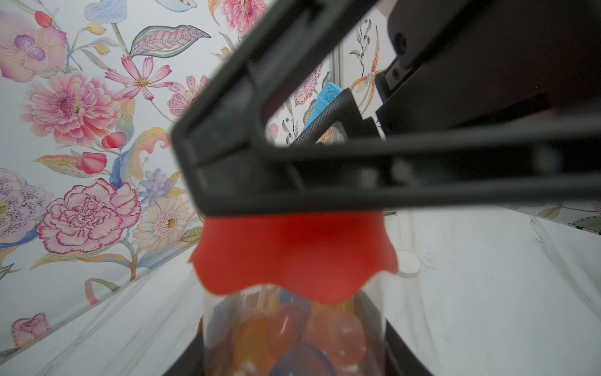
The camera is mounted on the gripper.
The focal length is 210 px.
camera to the spot at (518, 291) longer than camera to the spot at (357, 90)? (Y/N) N
Work out how far the spot at (131, 350) is from the camera's viewpoint. [millimetres] Just the number. 348
Say which is nearer to the lens: the spot at (475, 260) or the spot at (470, 315). spot at (470, 315)
In this picture, how far from the camera is the spot at (147, 13) (millimetres)? Just the number. 402
